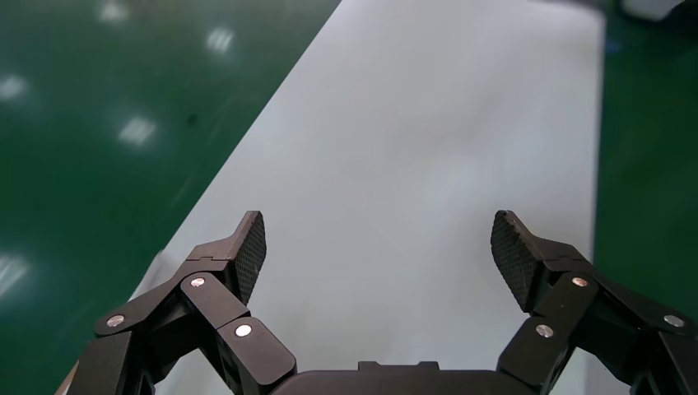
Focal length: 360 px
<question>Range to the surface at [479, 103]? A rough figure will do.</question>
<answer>61 cm</answer>
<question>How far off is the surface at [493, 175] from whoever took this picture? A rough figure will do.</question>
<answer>55 cm</answer>
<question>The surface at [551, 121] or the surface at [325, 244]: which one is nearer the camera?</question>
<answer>The surface at [325, 244]</answer>
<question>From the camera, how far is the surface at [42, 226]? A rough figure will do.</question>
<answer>51 cm</answer>
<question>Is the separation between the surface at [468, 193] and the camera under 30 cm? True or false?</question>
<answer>False</answer>
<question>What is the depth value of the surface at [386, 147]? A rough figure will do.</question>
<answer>56 cm</answer>
